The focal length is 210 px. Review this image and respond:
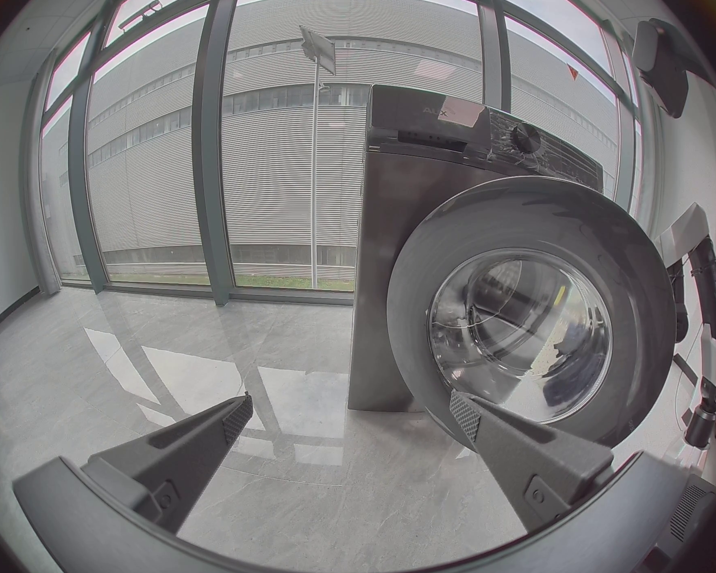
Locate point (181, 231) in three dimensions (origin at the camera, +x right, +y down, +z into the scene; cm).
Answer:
(-110.2, -35.5, 105.4)

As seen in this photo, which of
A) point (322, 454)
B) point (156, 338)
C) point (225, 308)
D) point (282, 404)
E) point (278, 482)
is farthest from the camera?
point (225, 308)

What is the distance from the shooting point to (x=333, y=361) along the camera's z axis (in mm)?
842

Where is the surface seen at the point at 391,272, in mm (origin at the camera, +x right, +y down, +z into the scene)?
(65, -28, 413)

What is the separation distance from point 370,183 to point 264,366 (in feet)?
2.528

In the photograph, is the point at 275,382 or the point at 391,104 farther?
the point at 275,382

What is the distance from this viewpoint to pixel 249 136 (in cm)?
88.1

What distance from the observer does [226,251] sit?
3.699 feet

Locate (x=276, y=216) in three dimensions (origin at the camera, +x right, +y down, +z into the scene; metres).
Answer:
(-0.441, -0.387, 1.080)

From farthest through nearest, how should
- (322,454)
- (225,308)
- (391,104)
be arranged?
(225,308) → (322,454) → (391,104)

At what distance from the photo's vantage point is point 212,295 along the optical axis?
1189 millimetres

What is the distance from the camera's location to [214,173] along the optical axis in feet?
2.960

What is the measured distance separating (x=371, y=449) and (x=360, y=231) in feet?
1.946

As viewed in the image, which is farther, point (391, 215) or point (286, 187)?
point (286, 187)

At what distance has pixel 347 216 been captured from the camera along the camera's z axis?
1.096 m

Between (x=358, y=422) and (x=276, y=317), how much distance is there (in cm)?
71.8

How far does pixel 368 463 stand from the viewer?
1.585 ft

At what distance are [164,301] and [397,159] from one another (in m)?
1.630

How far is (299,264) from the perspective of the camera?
1.212m

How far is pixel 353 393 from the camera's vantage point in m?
0.584

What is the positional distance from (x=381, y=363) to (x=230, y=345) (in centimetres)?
73.5

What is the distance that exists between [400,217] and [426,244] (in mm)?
67

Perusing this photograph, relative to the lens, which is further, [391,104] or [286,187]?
[286,187]
